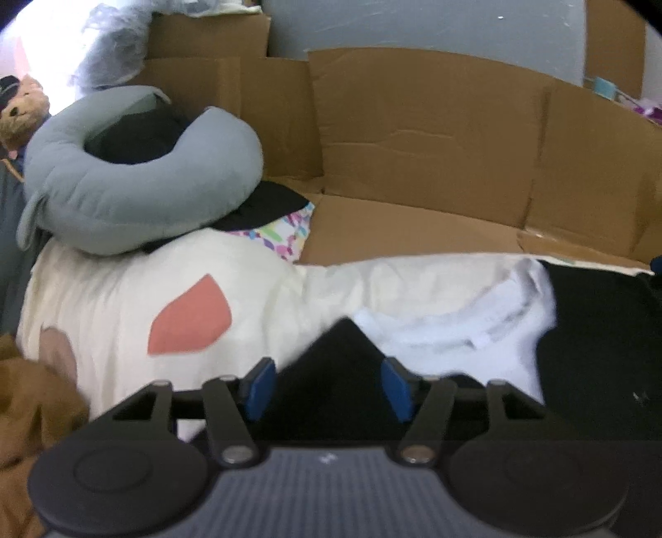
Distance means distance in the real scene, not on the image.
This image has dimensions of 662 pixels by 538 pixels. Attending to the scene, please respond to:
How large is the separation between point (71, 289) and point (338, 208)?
1.143 feet

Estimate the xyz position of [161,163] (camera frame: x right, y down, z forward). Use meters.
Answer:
(-0.155, -0.119, 0.235)

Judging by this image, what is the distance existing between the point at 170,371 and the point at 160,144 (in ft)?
0.786

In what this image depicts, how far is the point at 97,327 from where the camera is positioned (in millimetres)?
207

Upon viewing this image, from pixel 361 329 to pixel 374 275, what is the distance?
0.236 ft

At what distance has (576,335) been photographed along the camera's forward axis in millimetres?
202

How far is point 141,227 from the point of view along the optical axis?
0.228 meters

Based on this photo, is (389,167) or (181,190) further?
(389,167)

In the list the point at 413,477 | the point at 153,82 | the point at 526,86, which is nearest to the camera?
the point at 413,477

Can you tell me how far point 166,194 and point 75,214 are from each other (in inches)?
3.46

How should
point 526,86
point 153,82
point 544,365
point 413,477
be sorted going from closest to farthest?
point 413,477 → point 544,365 → point 526,86 → point 153,82

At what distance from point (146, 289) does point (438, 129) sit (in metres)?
0.361

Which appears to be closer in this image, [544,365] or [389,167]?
[544,365]

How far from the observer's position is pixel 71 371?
0.623 ft

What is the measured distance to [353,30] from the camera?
0.920ft

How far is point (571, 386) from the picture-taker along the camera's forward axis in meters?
0.176

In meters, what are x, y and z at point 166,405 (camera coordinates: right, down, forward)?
(-0.048, 0.034, 0.078)

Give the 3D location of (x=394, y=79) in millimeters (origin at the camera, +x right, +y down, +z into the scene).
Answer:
(77, -249, 290)

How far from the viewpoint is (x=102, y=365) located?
195mm

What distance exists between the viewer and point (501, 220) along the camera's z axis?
1.223 feet

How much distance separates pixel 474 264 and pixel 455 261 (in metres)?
0.021

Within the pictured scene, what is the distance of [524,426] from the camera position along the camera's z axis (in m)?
0.062

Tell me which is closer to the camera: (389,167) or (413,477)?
(413,477)
